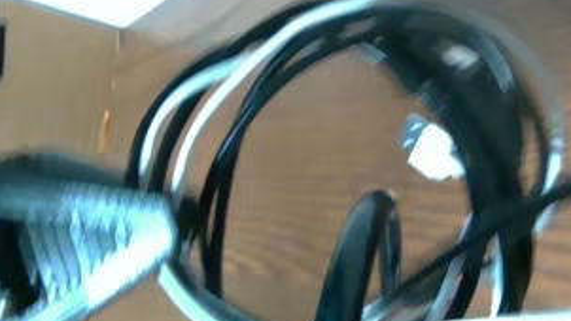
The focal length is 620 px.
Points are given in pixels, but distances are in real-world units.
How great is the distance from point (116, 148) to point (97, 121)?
0.075 metres

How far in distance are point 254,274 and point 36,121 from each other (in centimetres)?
53.1

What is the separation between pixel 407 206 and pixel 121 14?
0.658m

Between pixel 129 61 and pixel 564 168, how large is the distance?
2.422 ft

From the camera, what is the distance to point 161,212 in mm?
179

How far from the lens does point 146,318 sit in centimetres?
72.5

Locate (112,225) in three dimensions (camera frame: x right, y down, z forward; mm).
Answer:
(-52, 20, 184)

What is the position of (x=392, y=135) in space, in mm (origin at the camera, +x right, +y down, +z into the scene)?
(75, -18, 432)

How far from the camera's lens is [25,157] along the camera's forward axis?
0.705 feet

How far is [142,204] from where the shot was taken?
7.12 inches

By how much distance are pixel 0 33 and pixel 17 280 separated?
0.313 ft

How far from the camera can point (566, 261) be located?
1.012 feet

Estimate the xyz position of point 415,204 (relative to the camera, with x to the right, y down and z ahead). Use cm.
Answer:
(8.5, 2.9, 40.2)

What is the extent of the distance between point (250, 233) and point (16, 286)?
0.378 meters

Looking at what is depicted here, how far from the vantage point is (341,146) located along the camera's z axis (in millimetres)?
478

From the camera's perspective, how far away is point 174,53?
789 millimetres

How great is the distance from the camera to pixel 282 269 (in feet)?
1.685

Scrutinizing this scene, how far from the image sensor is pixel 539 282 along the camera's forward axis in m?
0.318
